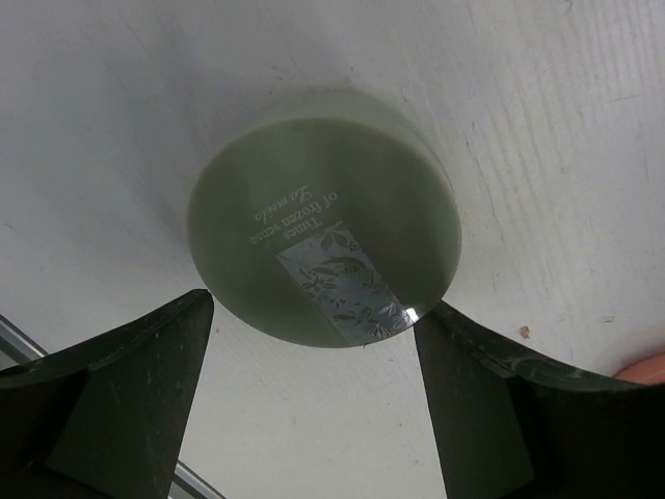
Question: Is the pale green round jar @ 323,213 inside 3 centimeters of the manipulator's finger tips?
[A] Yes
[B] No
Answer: [B]

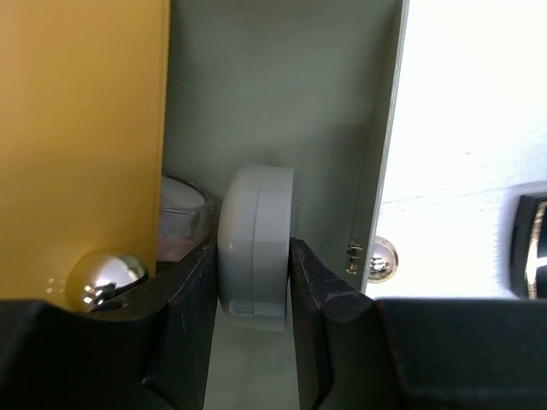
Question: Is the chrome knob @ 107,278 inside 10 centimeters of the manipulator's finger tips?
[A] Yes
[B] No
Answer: [A]

